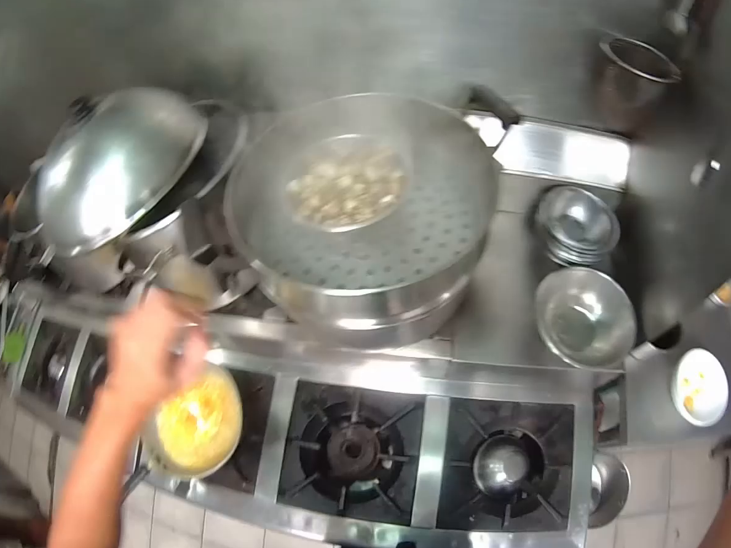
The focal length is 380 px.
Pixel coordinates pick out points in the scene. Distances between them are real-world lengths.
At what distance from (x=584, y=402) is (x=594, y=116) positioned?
2.076ft

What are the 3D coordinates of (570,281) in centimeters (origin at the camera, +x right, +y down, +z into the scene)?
(39.6, 1.1, 66.0)

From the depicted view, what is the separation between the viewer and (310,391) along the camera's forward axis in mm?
839

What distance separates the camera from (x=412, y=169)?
61.7 centimetres

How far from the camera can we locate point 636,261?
663mm

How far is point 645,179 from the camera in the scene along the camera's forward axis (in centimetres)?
60.7

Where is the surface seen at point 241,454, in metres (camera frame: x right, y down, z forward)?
(-0.295, 0.414, 0.775)

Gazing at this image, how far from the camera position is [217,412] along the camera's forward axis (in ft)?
2.51

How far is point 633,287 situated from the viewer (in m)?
0.67

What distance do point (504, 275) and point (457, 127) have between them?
35.4 centimetres

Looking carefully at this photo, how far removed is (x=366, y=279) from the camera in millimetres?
574

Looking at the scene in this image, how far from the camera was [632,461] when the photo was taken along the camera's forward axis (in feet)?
3.61

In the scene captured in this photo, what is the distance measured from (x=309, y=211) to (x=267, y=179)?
0.10 metres

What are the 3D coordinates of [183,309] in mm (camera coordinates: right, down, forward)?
(-168, 30, 320)

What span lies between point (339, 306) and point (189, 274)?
289mm

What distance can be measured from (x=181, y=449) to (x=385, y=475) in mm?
474

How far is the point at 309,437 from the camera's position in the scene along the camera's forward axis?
0.78m

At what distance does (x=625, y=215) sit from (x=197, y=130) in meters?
0.88
